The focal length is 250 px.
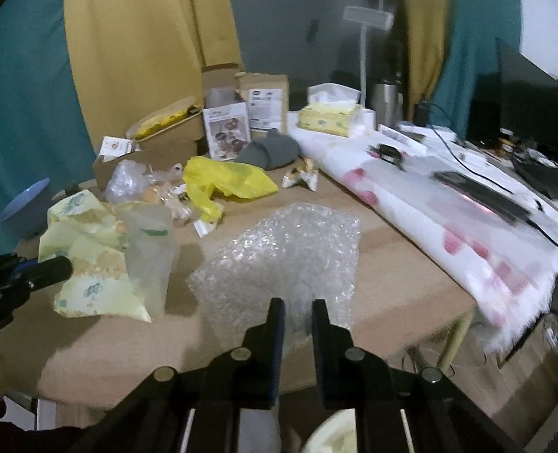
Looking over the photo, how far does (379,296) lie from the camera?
224 millimetres

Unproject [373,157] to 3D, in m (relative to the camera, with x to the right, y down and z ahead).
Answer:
(0.151, -0.113, 0.377)

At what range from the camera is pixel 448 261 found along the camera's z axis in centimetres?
23.0

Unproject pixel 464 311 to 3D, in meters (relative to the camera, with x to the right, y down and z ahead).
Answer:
(0.187, 0.085, 0.192)

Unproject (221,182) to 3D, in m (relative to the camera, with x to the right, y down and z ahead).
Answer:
(-0.085, -0.064, 0.357)

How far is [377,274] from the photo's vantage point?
24.7 cm

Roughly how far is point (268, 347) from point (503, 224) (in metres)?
0.304

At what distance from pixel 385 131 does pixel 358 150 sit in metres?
0.174

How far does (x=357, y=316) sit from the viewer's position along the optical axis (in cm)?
21.0

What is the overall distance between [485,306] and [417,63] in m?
0.728

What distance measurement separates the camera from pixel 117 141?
47.1 centimetres

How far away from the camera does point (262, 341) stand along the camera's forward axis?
85mm

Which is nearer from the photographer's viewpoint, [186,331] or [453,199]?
[186,331]

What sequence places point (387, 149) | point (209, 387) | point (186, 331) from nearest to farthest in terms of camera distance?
1. point (209, 387)
2. point (186, 331)
3. point (387, 149)

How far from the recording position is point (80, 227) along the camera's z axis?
124mm

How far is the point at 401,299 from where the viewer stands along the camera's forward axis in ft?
0.713

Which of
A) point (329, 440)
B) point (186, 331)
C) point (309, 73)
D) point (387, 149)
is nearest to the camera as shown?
point (186, 331)

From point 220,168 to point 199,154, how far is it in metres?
0.218

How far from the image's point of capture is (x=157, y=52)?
16.62 inches

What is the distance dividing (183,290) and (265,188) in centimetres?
20.1

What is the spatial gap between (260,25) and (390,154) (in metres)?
0.631

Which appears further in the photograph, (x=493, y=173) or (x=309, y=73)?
(x=309, y=73)

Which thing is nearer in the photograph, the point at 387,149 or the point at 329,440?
the point at 329,440
